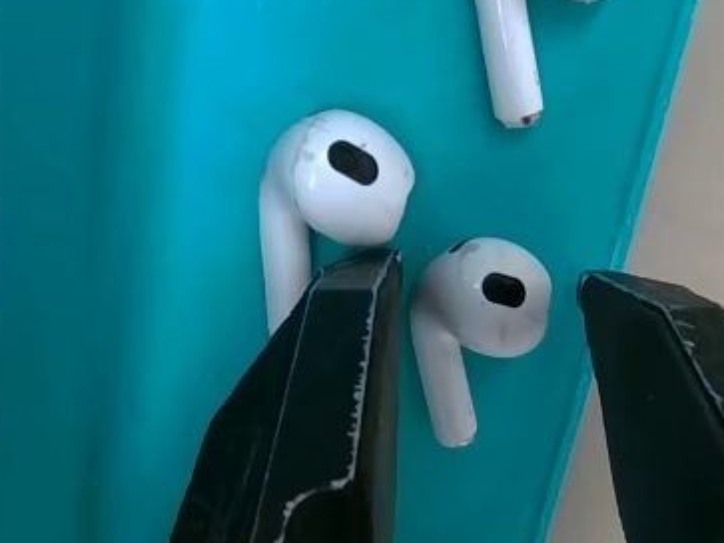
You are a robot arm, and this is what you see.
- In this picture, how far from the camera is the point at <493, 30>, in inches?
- 3.6 in
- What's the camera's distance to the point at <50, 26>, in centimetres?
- 8.1 cm
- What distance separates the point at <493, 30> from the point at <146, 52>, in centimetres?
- 4.1 cm
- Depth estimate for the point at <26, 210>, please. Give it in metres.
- 0.083 m
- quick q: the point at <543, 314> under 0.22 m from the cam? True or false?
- true
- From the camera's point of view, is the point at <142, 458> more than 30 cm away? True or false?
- false
